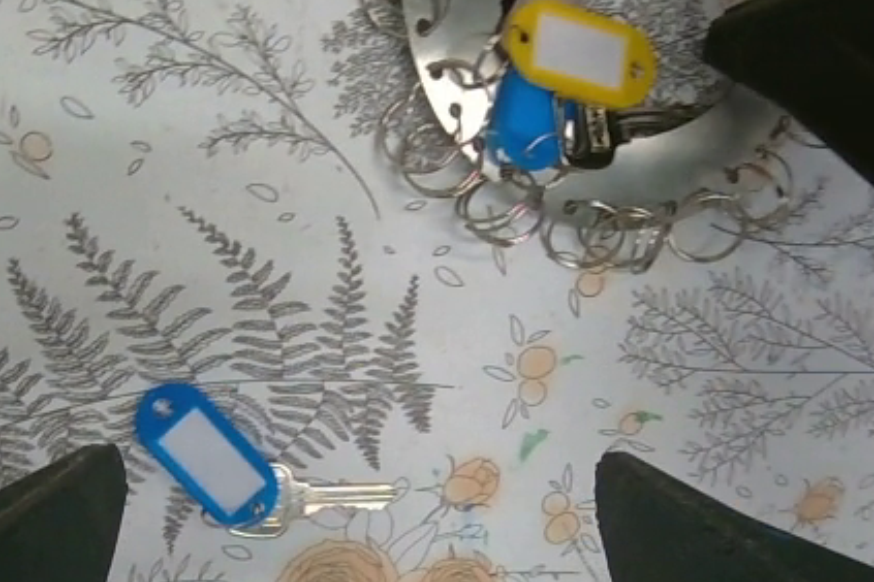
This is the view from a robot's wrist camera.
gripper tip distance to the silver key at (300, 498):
4.1 inches
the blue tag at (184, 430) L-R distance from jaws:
1.9 inches to the left
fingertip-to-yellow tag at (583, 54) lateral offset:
2.4 inches to the right
